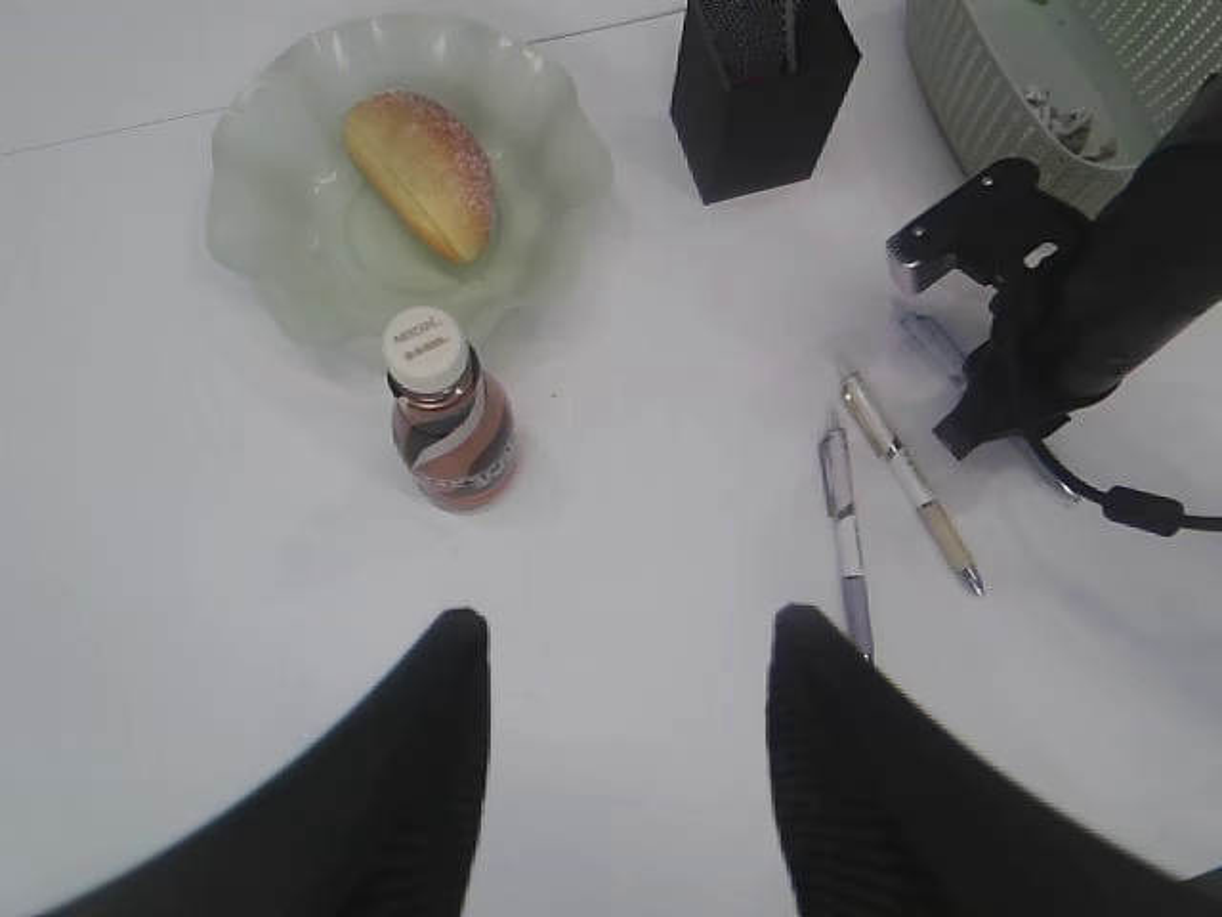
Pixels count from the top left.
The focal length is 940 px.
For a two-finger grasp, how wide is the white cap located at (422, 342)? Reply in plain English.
I'd say 3.1 cm.

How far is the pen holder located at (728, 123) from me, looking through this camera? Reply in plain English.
It's about 50.3 cm away.

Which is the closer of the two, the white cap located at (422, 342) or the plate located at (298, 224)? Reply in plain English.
Going with the white cap.

